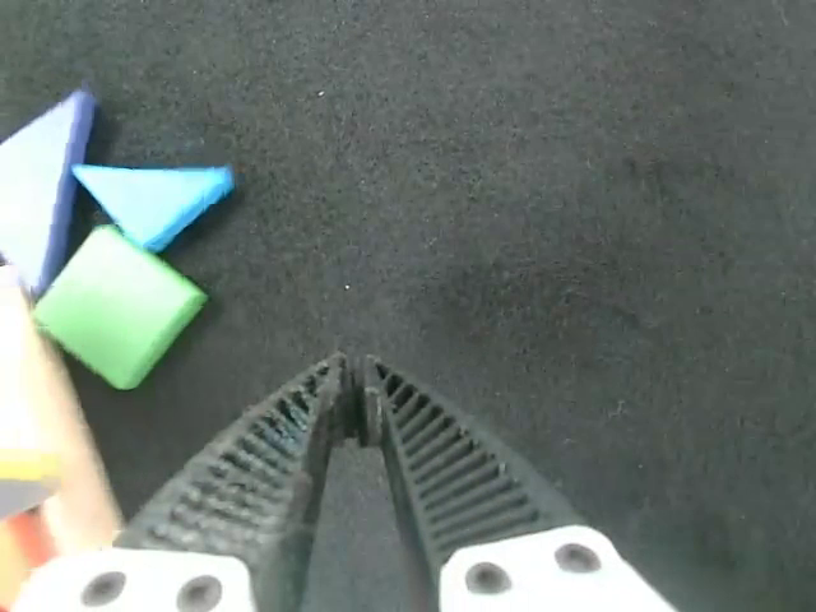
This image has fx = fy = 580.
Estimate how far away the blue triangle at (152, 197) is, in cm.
18.2
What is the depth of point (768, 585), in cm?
16.4
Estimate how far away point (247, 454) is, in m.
0.097
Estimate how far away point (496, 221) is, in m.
0.178
